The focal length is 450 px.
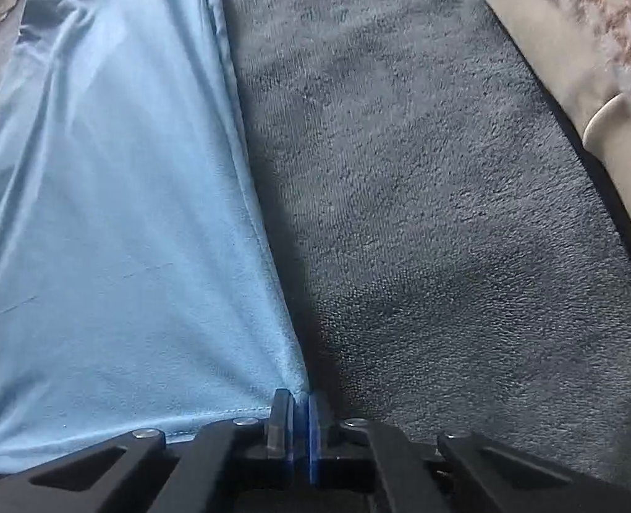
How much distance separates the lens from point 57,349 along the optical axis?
0.737ft

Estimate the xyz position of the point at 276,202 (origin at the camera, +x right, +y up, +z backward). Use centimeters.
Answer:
(-1.8, 2.6, -22.0)

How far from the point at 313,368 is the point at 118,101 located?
0.223 meters

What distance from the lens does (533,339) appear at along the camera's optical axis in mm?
167

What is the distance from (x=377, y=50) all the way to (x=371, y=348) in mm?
163

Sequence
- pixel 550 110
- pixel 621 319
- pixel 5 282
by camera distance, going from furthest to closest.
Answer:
pixel 5 282 > pixel 550 110 > pixel 621 319

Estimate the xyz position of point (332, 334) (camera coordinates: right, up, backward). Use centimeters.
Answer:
(0.7, -3.2, -19.0)

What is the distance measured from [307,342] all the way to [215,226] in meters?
0.073

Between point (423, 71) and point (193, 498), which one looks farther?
point (423, 71)

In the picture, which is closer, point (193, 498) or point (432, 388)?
point (193, 498)

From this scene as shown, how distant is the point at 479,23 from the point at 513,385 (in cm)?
19.7

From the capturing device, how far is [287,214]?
0.216 metres

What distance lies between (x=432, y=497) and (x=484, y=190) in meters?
0.157

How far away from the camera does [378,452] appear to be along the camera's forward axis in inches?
3.21

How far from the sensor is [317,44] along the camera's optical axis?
0.832 feet

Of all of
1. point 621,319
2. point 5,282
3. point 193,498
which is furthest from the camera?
point 5,282

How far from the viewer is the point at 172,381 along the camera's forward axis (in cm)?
19.9

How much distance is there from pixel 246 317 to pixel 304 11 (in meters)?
0.199

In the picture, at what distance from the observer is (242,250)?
209 mm

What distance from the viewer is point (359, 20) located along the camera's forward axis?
9.99 inches

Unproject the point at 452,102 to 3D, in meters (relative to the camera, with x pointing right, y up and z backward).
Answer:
(0.068, 0.077, -0.216)

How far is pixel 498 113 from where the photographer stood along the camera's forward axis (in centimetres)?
20.7
